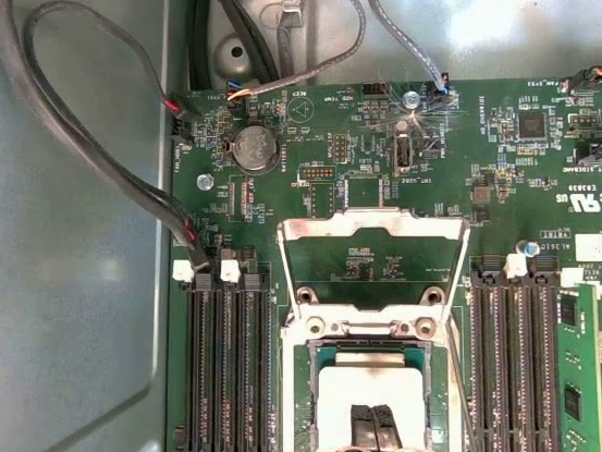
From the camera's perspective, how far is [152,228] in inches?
7.56

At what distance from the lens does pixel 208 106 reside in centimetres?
20.5

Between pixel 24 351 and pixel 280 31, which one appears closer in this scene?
pixel 24 351

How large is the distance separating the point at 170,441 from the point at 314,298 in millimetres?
90

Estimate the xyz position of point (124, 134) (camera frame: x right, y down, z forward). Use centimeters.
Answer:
(-6.8, -3.5, 17.0)

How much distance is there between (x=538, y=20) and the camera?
201 millimetres

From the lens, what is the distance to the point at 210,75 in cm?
22.4

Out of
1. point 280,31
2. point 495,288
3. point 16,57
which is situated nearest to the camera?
point 16,57

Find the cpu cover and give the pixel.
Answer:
(376, 217)

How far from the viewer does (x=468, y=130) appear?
188 mm

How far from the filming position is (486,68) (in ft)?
0.666

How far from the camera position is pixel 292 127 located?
0.199 meters

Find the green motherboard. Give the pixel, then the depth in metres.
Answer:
(330,120), 0.197 metres

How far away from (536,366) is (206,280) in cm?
14.0

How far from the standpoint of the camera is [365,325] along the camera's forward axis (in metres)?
0.182

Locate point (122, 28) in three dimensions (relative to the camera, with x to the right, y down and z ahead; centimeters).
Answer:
(-6.8, -7.5, 16.5)

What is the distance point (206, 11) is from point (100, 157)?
0.139 metres

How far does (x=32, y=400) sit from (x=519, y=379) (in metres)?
0.173

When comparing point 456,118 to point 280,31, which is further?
point 280,31
